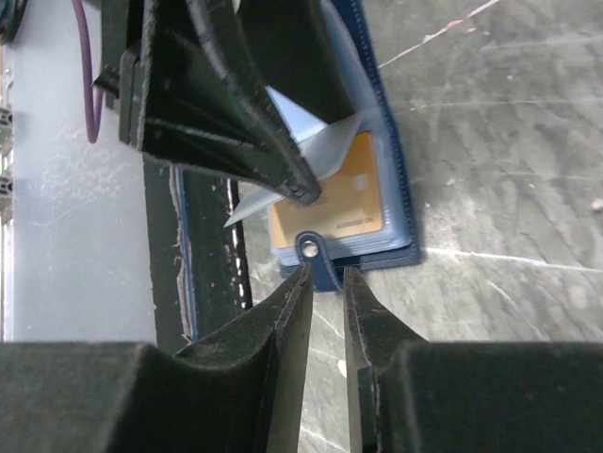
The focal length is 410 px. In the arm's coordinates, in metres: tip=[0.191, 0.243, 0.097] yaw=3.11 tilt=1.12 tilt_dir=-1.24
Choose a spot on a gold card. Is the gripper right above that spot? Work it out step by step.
Gold card: pixel (344, 214)
Spot straight below the gripper: (428, 276)
Offset right in the image ~ -0.042 m
Offset up in the image ~ 0.035 m
Image right, in the arm's axes = (cos(yaw), sin(yaw)) = (cos(3.11), sin(3.11)) = (-1.000, 0.032)
Image up, in the arm's axes = (-sin(yaw), cos(yaw)) = (-0.032, -1.000)
Move = offset right * image right + offset up * image up = -0.042 * (-1.000, 0.032) + 0.035 * (-0.032, -1.000) = (0.041, -0.036) m
New position = tip + move = (0.191, 0.243) + (0.041, -0.036) = (0.232, 0.207) m
Length of the move = sqrt(0.041**2 + (-0.036)**2) = 0.055 m
Lined up (within 0.02 m)? 0.055 >= 0.02, so no
